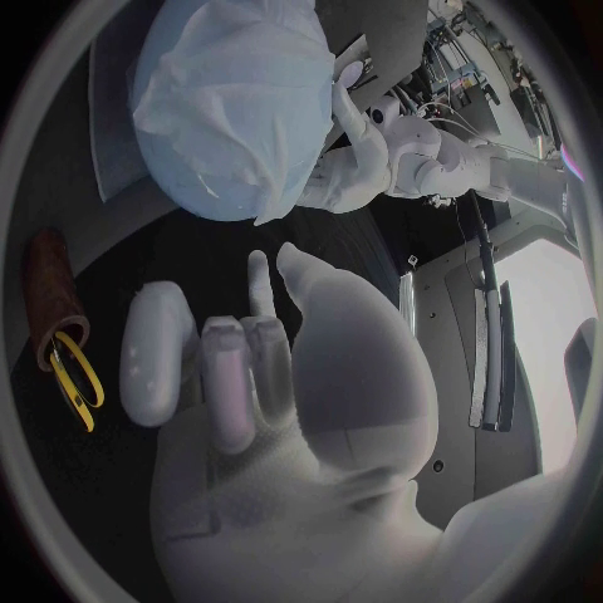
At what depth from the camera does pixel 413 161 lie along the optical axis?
0.184m

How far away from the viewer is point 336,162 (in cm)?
21.8

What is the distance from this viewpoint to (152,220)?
235mm

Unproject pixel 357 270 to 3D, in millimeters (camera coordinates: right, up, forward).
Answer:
(550, 219, 1479)

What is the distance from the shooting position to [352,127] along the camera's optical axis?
142mm

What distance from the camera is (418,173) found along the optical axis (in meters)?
0.191

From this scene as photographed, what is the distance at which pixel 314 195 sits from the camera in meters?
0.232

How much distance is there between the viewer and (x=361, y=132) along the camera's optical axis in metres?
0.149

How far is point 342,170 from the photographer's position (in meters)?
0.214

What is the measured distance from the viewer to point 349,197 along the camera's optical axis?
230mm
